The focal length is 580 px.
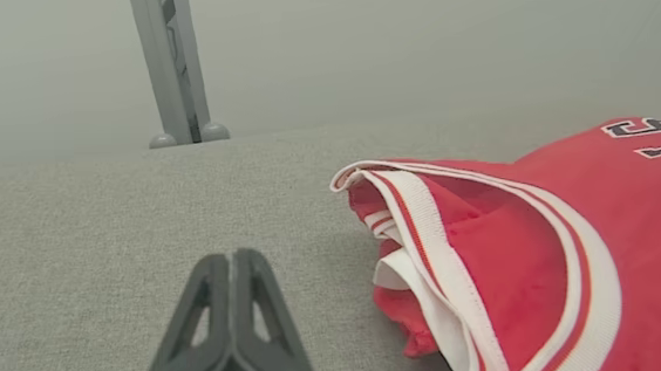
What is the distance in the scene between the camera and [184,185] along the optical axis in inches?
16.54

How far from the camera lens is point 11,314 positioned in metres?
0.301

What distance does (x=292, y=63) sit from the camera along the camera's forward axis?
77.3 centimetres

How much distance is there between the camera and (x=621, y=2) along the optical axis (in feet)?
2.608

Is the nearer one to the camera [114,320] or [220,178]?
[114,320]

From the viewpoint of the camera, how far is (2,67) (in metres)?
0.701

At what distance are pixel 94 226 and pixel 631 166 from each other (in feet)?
1.016

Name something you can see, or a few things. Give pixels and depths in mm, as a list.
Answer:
- jersey [658,313]: 222 mm

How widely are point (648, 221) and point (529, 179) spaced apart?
0.051 meters

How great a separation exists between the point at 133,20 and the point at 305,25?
0.712 ft

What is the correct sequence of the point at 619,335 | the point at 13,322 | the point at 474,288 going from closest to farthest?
the point at 619,335 → the point at 474,288 → the point at 13,322

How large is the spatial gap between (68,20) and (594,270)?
66.6 centimetres

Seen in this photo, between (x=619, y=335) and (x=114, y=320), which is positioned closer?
(x=619, y=335)

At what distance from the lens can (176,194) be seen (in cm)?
40.7

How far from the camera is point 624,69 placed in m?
0.842

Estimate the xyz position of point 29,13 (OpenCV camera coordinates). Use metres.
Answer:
(-0.371, -0.217, 0.676)

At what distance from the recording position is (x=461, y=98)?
32.61 inches

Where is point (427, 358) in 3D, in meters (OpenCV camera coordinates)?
(0.044, 0.080, 0.276)
